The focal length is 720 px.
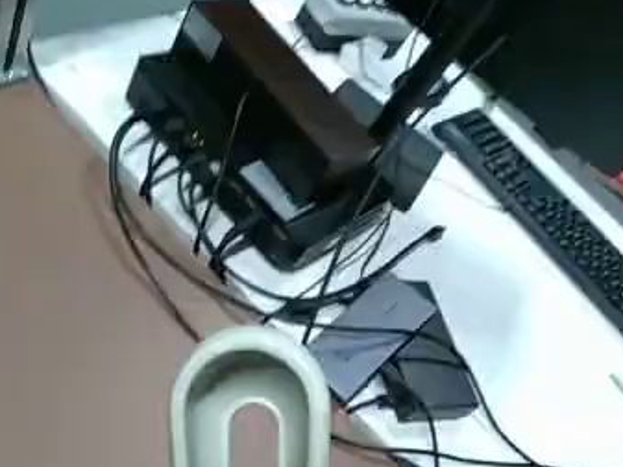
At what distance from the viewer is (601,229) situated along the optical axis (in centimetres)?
108.6

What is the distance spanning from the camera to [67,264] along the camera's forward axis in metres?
0.606

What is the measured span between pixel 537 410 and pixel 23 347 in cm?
53.8

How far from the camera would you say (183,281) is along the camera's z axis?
2.157 feet

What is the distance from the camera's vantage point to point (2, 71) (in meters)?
0.705

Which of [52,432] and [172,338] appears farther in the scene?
[172,338]

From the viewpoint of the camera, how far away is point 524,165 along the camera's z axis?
3.564ft

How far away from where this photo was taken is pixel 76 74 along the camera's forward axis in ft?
2.537

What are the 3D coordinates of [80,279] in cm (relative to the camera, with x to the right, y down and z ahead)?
(-19.6, 4.0, 60.3)

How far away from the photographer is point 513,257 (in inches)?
37.43

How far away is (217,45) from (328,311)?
0.941 feet

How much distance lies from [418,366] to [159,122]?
361 mm

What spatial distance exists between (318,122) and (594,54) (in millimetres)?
325

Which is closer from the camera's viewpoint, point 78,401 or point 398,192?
point 78,401

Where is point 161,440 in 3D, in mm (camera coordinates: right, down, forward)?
(-116, 161, 543)

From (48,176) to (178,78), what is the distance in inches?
6.90

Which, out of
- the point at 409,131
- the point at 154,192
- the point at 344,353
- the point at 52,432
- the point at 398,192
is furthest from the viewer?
the point at 409,131

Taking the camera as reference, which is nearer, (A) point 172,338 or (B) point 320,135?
(A) point 172,338

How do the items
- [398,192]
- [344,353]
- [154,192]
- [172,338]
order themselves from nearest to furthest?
[172,338]
[344,353]
[154,192]
[398,192]

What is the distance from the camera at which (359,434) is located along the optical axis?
0.641 m

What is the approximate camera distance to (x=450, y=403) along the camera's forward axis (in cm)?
69.0

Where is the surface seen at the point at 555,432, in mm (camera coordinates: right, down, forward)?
(266, 219, 772)

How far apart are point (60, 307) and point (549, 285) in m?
0.642
